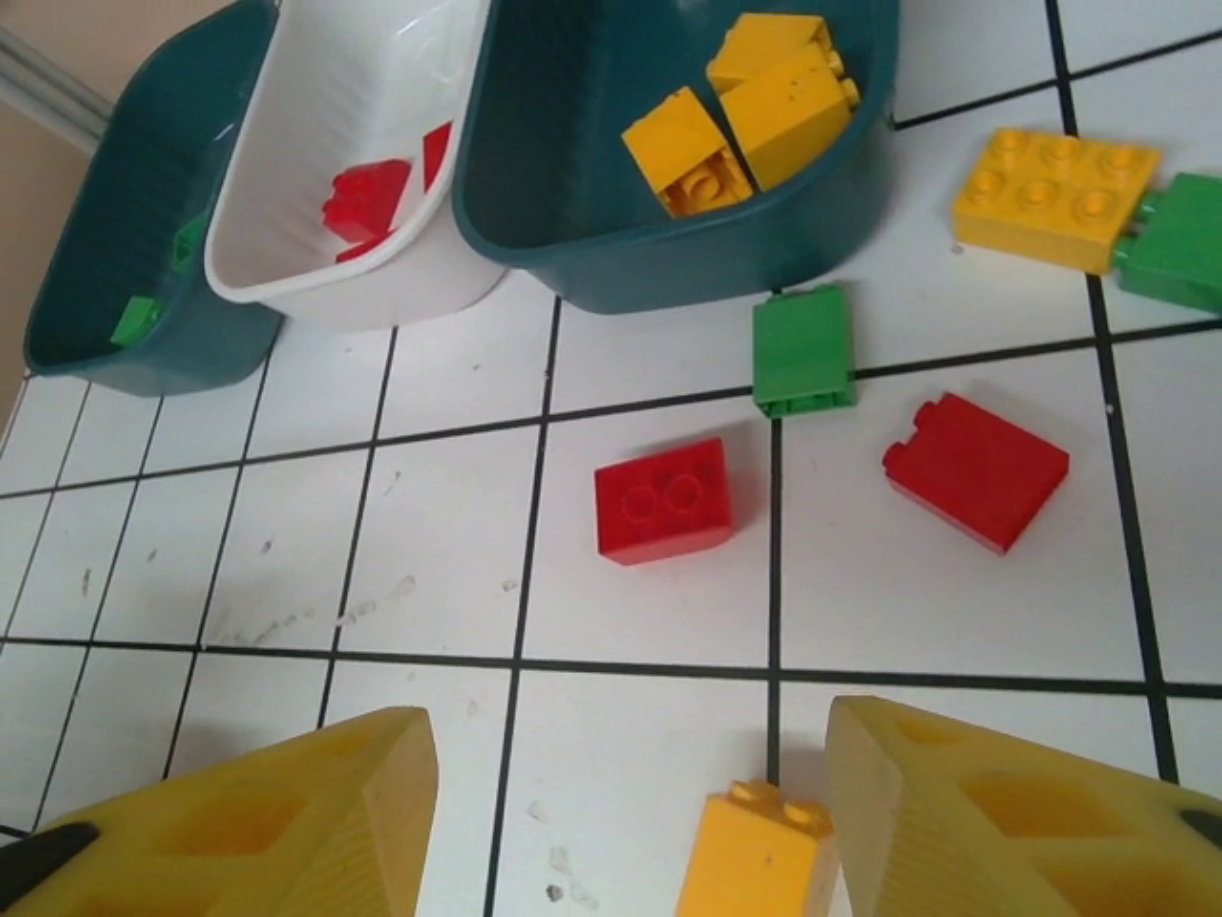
The yellow-orange lego and the green brick: which is further from the camera?
(1) the green brick
(2) the yellow-orange lego
Answer: 1
